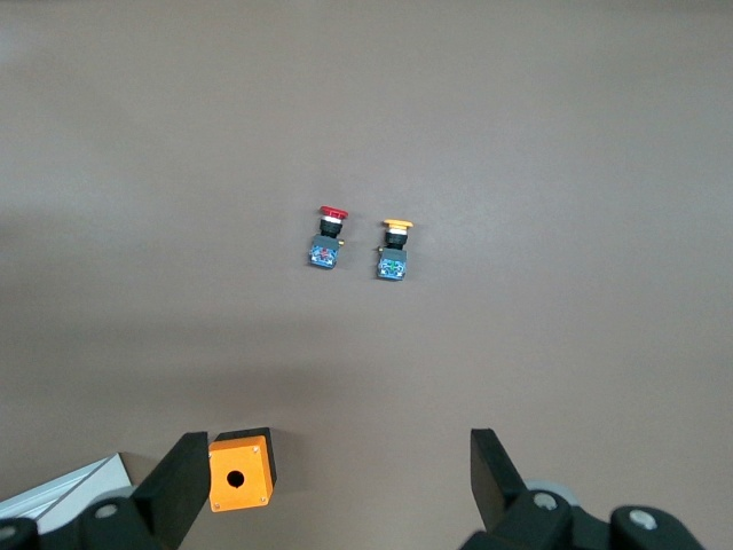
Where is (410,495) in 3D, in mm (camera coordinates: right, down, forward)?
(59, 312, 628)

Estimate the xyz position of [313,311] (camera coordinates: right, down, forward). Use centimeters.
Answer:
(-7.7, 4.7, 61.0)

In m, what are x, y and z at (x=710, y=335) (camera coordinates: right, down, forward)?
(0.483, 0.083, 0.621)

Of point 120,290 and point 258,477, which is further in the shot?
point 120,290

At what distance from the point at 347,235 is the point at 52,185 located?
0.405 m

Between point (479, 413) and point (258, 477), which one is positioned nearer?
point (258, 477)

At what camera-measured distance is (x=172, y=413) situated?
61.4cm

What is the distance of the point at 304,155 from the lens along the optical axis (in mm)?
597

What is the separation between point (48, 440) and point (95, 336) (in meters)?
0.163

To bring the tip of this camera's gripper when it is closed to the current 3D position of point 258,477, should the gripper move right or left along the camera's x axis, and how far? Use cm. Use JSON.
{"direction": "left", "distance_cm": 13.0}

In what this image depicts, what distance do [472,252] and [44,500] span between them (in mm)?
646

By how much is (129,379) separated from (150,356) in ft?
0.144

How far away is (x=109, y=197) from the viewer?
0.596 m

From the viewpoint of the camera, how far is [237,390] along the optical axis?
614 mm

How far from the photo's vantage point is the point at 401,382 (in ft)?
2.028

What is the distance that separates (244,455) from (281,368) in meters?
0.119

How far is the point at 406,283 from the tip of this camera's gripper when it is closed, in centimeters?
45.3

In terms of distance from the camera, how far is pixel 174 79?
23.16 inches

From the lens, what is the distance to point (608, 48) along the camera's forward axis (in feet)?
1.956

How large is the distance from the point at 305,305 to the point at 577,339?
0.383 m

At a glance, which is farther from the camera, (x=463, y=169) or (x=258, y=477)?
(x=463, y=169)

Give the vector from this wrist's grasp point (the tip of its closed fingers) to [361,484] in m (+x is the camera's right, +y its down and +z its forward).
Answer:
(-0.001, 0.234, 0.462)

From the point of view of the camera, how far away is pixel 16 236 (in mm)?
596

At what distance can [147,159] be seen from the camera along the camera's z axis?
59.4 centimetres

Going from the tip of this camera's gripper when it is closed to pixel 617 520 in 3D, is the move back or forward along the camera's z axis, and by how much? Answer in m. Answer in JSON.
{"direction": "back", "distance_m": 0.067}
